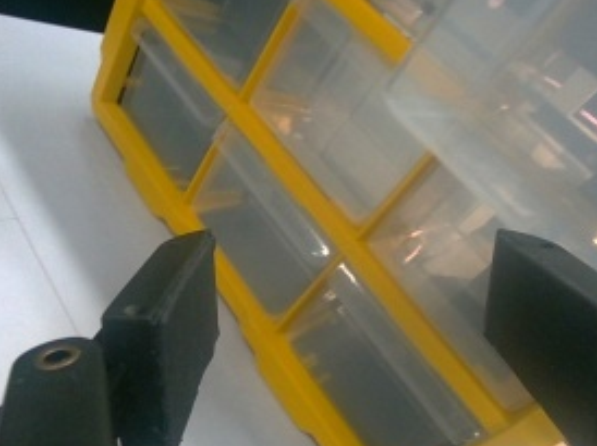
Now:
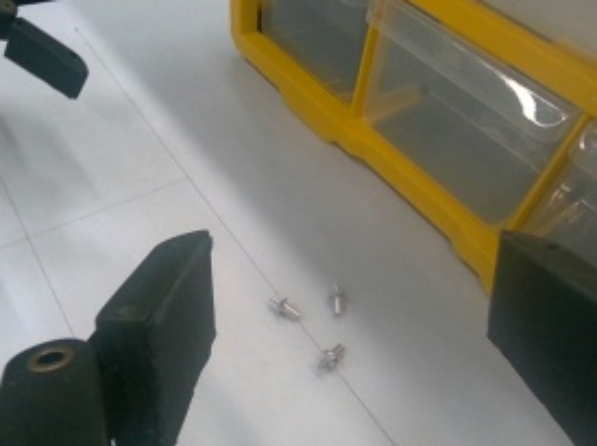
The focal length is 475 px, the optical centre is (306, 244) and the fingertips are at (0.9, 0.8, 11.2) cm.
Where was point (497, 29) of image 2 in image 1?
[300, 181]
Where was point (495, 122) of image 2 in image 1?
[287, 239]
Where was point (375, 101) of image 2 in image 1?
[205, 196]
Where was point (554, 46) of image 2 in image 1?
[330, 204]
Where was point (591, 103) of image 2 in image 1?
[345, 248]
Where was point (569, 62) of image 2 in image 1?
[338, 218]
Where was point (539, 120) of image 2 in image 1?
[313, 249]
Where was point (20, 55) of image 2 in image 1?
out of view
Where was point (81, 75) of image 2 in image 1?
out of view
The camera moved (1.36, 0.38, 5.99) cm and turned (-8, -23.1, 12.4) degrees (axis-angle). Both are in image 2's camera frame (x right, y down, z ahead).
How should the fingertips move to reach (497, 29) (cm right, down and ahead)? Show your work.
In image 1: (300, 181)
Lens distortion: small
Corrected for the turn = (300, 181) rotated by (8, 23.1, -12.4) degrees = (480, 85)
Disparity in y = 85 - 29 = 56 px
Pixels from centre = 85 - 244 = -159 px
Depth = (focal length × move down - pixels from centre × move ahead) / disparity = (475 × 0.38 - (-159) × 5.99) / 56 = (180.5 - (-952.41)) / 56 = 1132.91 / 56 = 20.2 cm
Right of the camera = (x - centre x) × depth / focal length = (497 - 306) × 20.2 / 475 = 8.1 cm
Down from the camera = (y - centre y) × depth / focal length = (29 - 244) × 20.2 / 475 = -9.1 cm
From the fingertips = (right, down, depth) - fingertips = (8.1, -9.1, 20.2) - (0.9, 0.8, 11.2) = (7.2, -9.9, 9.0) cm
Would closing now pinch that exact spot? no
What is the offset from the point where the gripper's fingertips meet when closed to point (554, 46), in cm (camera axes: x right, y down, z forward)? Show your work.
In image 1: (330, 204)
Lens distortion: small
Corrected for the turn = (330, 204) rotated by (8, 23.1, -12.4) degrees = (521, 100)
Disparity in y = 100 - 46 = 54 px
Pixels from centre = 100 - 244 = -144 px
Depth = (focal length × move down - pixels from centre × move ahead) / disparity = (475 × 0.38 - (-144) × 5.99) / 54 = (180.5 - (-862.56)) / 54 = 1043.06 / 54 = 19.3 cm
Right of the camera = (x - centre x) × depth / focal length = (554 - 306) × 19.3 / 475 = 10.1 cm
Down from the camera = (y - centre y) × depth / focal length = (46 - 244) × 19.3 / 475 = -8.0 cm
From the fingertips = (right, down, depth) - fingertips = (10.1, -8.0, 19.3) - (0.9, 0.8, 11.2) = (9.2, -8.8, 8.1) cm
Would closing now pinch that exact spot? no
